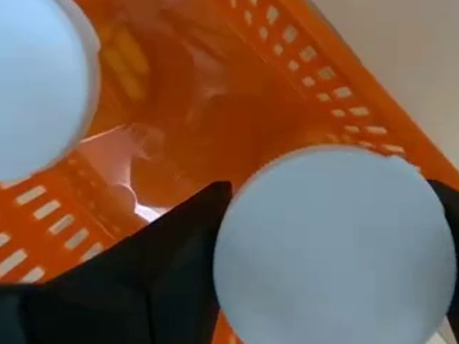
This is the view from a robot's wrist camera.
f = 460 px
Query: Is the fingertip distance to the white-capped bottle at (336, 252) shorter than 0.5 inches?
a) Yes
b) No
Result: b
